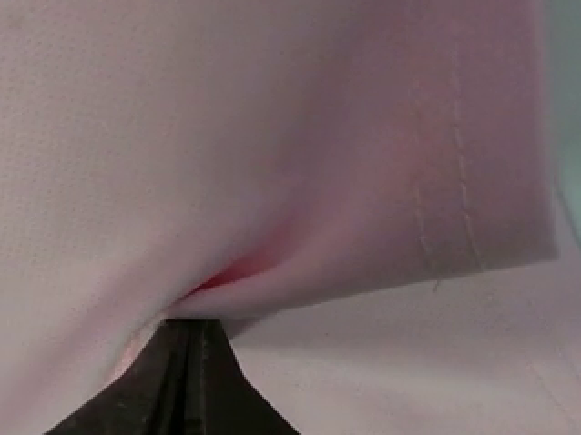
Input: Is the spot at (445, 57) nearer to the point the photo was taken from than the spot at (35, 357)? Write 1 for yes and 0 for no.
Output: 1
Input: Tell me the distance between the spot at (35, 357) and the spot at (148, 164). (Unit: inches) No need to be exact. Write numbers in words.
Output: Two inches.
Input: Let me check the distance from the spot at (57, 313) to the spot at (468, 226). (Unit: inches) No need to be exact. Write numbers in words.
Output: Three inches.
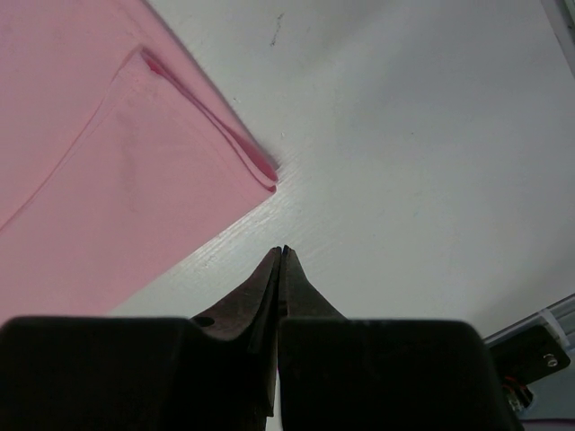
Input: Is the spot at (420, 154) nearer to the point the photo was taken from than the spot at (218, 260)? Write 1 for yes and 0 for no.
Output: 1
Input: Tell me the distance between the spot at (63, 236) and the spot at (298, 105). (Unit: inches) No need to be exact. Write numbers in words.
Output: Eight inches.
Input: Let me check the distance from the spot at (448, 92) to the spot at (373, 194). (Unit: inches) No need to be exact. Write numbers in words.
Output: Three inches.
